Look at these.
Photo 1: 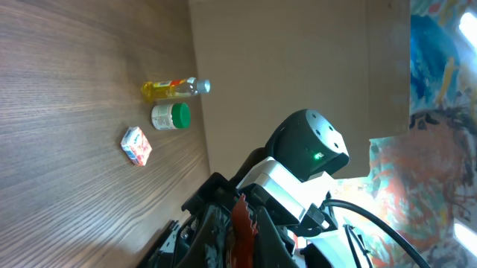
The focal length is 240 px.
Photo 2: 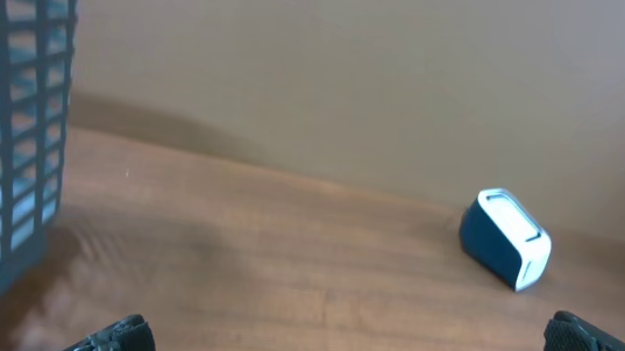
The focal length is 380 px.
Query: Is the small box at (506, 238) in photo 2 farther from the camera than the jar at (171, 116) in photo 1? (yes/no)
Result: No.
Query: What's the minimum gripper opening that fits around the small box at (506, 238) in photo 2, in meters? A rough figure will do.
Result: 0.13 m.
